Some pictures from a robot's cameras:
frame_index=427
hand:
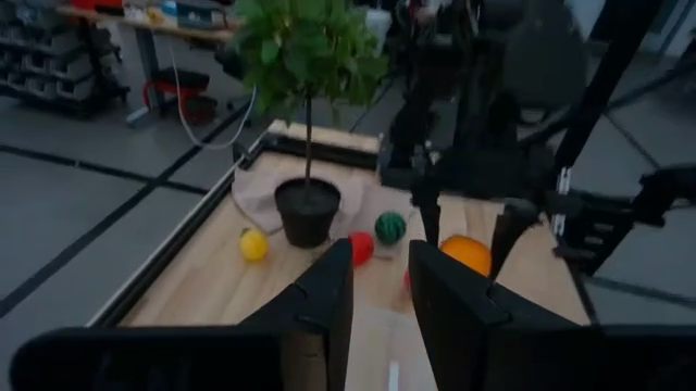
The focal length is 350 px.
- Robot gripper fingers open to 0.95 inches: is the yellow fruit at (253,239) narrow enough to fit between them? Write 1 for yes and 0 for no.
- 0
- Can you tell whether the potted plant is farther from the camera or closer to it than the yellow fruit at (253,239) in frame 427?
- closer
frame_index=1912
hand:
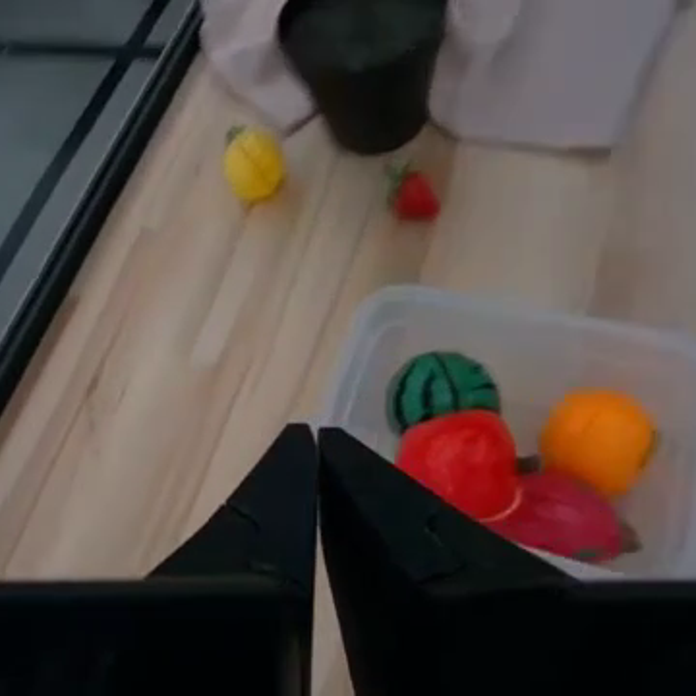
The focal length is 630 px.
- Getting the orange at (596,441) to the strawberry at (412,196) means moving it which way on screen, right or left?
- left
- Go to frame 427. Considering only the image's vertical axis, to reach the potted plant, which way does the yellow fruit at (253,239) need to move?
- up
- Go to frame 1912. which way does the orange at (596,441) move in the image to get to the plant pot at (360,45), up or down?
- up
